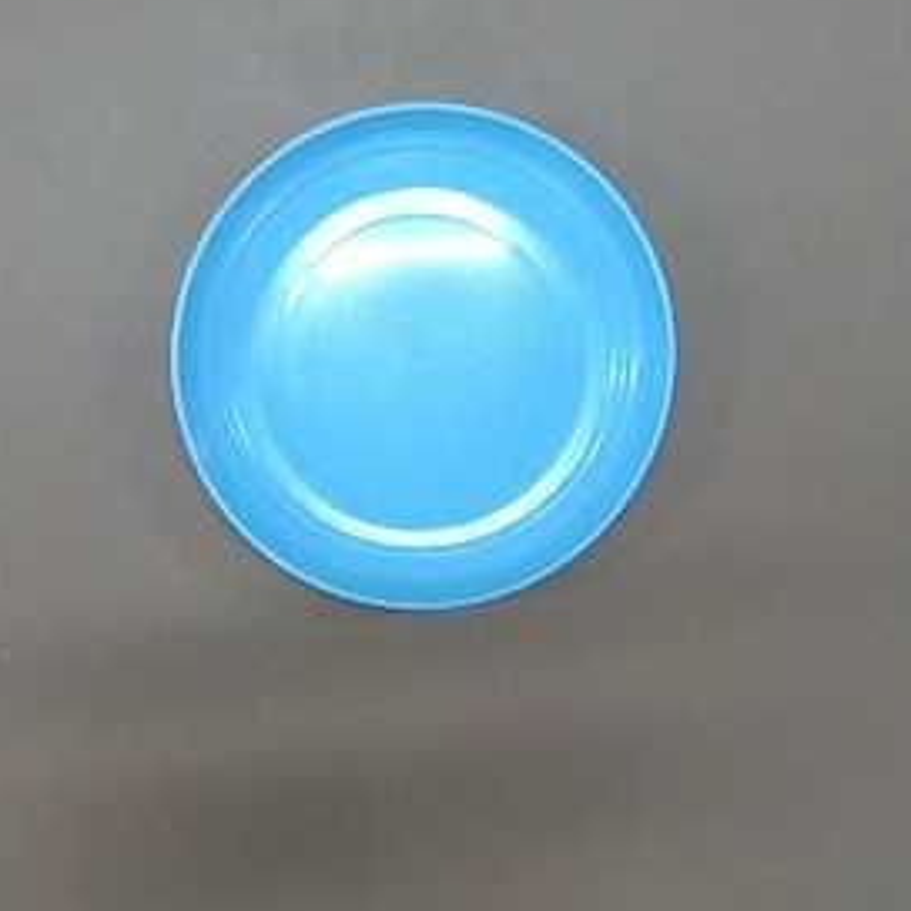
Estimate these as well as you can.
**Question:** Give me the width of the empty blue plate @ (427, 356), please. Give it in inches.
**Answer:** around 7.8 inches

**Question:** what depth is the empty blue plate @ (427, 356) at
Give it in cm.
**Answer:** around 52.9 centimetres

